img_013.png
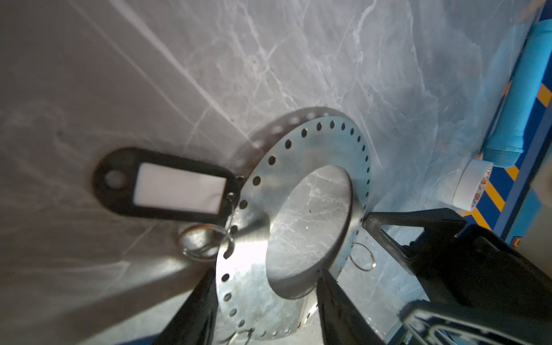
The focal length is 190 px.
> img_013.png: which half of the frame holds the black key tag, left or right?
Left
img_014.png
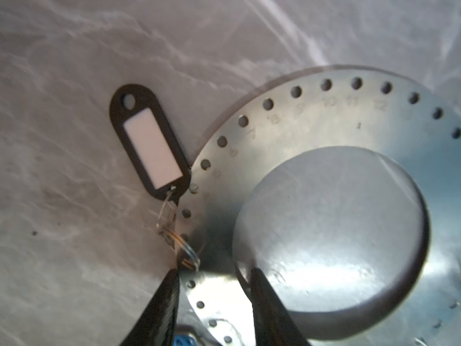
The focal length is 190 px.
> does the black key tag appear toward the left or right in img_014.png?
Left
